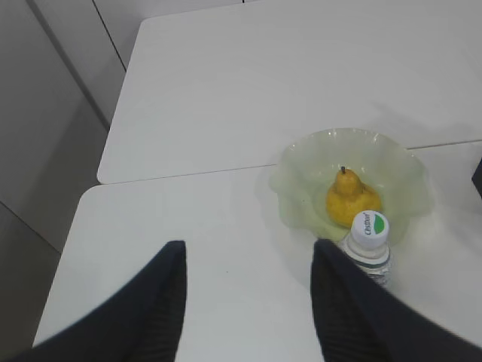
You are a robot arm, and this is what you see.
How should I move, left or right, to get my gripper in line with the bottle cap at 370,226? Right.
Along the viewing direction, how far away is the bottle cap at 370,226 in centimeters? Around 33.9 cm.
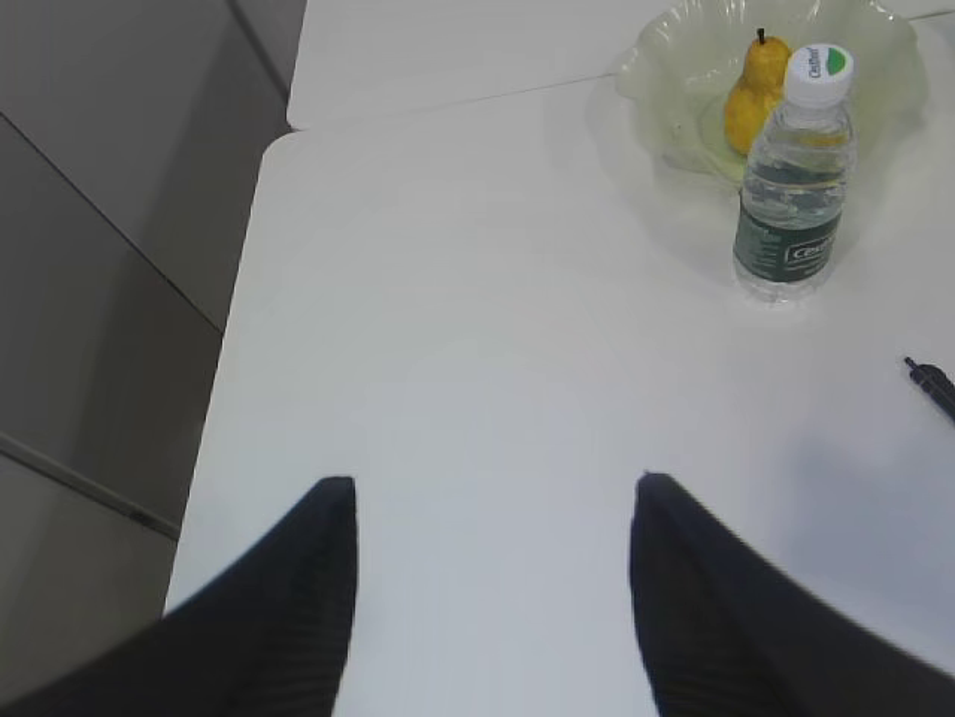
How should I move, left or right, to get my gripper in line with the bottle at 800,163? Right.
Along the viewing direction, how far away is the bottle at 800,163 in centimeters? Around 40.7 cm.
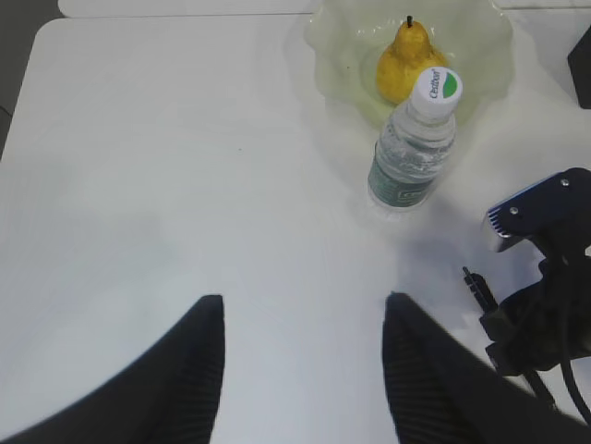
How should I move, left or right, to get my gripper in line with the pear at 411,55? Right.
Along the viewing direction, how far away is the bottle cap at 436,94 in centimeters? Around 30.5 cm.
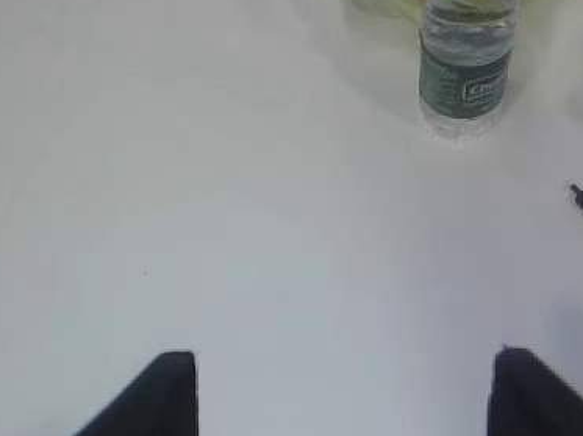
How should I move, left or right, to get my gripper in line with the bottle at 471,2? Right.
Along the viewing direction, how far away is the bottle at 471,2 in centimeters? Around 45.2 cm.
